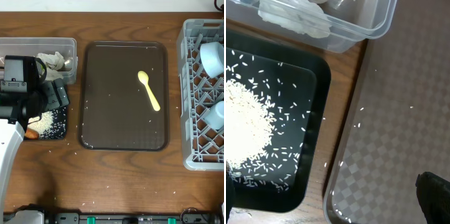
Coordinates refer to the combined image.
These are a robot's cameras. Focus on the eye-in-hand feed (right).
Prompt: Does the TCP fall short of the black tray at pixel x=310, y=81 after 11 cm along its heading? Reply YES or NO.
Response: YES

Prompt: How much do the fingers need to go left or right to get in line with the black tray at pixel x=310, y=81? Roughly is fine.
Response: It comes to 2 cm to the left.

